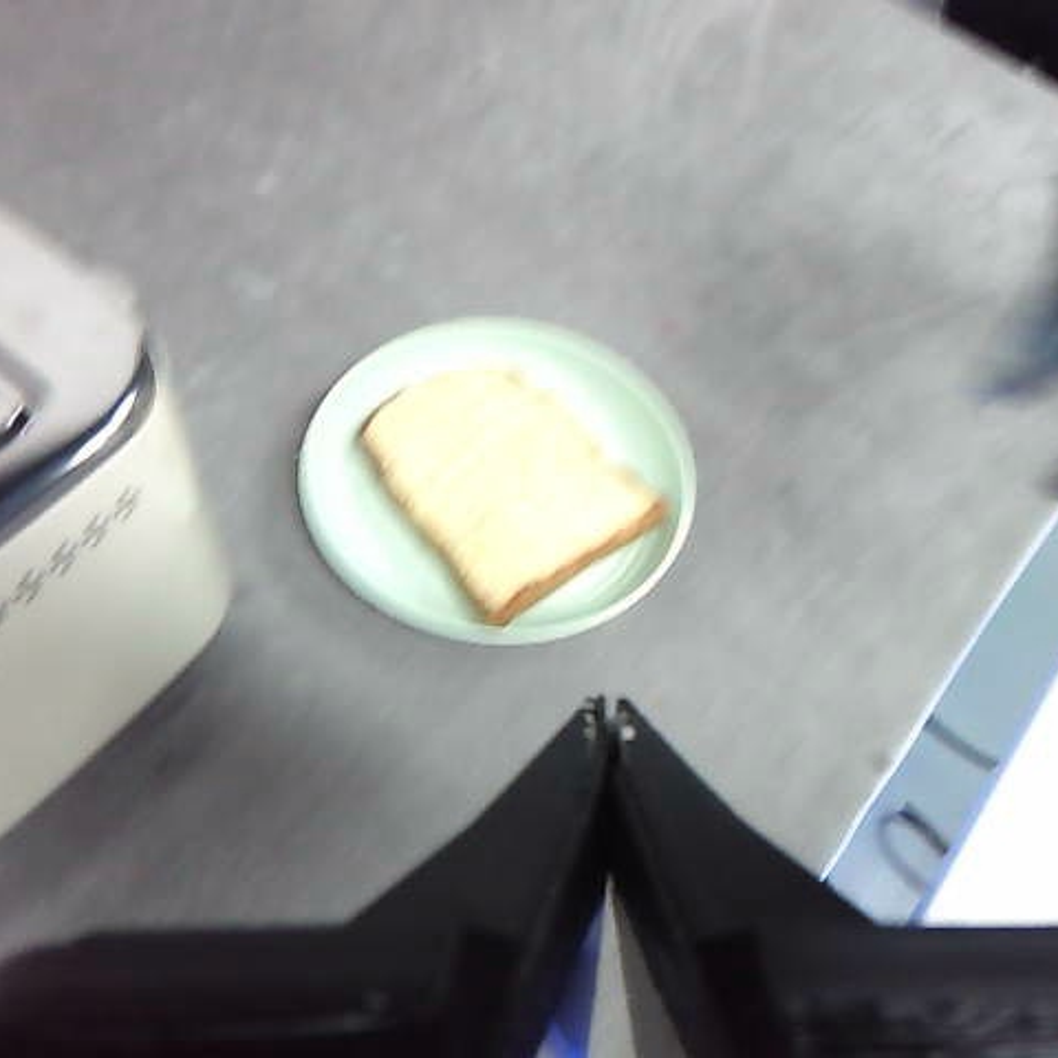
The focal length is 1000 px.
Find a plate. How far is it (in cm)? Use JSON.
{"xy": [378, 552], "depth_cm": 50.1}
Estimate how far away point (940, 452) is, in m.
0.604
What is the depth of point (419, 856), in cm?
43.6
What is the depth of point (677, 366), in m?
0.607
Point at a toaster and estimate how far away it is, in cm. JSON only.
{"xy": [58, 574], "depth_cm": 32.9}
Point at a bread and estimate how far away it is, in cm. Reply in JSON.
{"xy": [486, 461], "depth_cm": 53.1}
